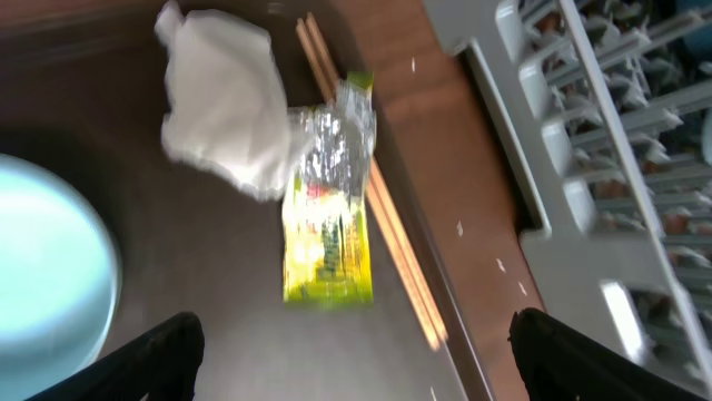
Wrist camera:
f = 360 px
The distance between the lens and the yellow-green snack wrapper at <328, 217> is 0.232 meters.
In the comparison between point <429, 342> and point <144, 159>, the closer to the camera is point <144, 159>.
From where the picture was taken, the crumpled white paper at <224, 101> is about 0.210 meters away.
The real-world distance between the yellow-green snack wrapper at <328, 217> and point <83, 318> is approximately 0.145 meters.
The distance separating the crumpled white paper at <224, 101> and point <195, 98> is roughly 0.015 meters.
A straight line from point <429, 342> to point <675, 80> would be 0.321 meters long.
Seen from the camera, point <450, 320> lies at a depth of 0.258 meters.
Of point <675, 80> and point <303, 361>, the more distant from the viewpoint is point <675, 80>.
